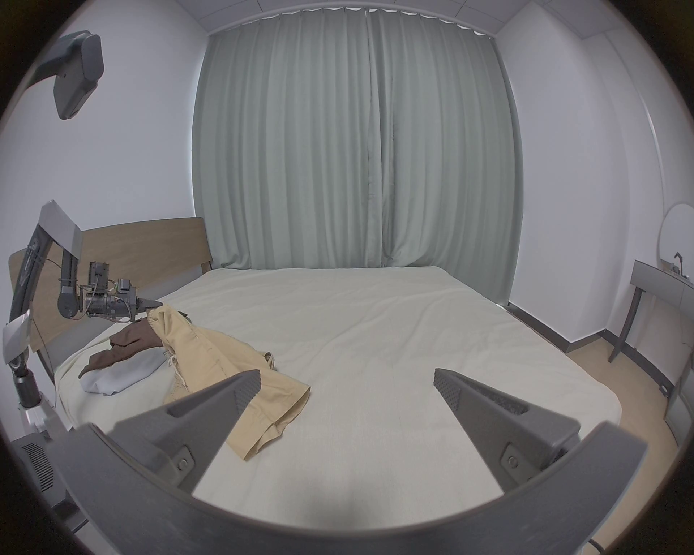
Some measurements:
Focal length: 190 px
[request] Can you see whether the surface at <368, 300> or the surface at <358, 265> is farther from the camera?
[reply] the surface at <358, 265>
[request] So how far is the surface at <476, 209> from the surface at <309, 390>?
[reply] 1.63 m
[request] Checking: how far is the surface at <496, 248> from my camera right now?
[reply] 1.33 m
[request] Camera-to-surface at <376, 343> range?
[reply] 0.56 m
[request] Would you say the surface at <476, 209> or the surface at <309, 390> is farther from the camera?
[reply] the surface at <476, 209>
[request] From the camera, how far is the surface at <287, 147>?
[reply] 1.22 m
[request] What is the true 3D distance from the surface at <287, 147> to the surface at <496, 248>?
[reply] 1.90 m
